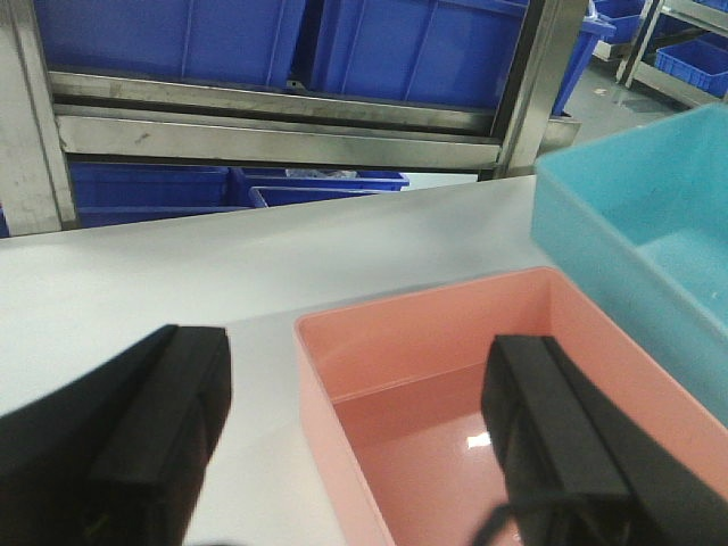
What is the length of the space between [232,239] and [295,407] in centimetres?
23.9

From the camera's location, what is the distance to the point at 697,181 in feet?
2.312

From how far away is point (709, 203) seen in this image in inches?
27.39

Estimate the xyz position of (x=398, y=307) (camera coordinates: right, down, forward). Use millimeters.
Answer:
(36, 45, 417)

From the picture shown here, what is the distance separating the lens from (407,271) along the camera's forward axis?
0.609 meters

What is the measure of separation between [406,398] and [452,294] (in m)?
0.098

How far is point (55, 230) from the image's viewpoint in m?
0.587

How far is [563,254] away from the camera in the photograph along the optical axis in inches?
22.94

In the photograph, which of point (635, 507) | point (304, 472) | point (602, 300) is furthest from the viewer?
point (602, 300)

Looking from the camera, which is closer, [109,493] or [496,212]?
[109,493]

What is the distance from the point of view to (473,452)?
1.388 ft

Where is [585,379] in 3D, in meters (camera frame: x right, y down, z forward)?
(0.040, 0.022, 0.096)

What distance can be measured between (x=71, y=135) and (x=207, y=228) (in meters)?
0.163

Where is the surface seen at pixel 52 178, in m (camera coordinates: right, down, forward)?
(-0.294, -0.068, 0.561)

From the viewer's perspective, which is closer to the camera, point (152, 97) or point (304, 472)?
point (304, 472)

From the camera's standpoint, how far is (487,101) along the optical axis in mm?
799

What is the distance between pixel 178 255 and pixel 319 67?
0.300 m

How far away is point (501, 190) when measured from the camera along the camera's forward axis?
789mm

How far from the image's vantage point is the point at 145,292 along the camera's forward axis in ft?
1.746

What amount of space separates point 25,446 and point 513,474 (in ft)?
0.234

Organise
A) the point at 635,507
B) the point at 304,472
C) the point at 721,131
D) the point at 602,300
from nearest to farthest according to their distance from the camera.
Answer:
the point at 635,507 → the point at 304,472 → the point at 602,300 → the point at 721,131

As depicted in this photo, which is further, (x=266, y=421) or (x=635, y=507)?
(x=266, y=421)

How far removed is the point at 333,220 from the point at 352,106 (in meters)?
0.146
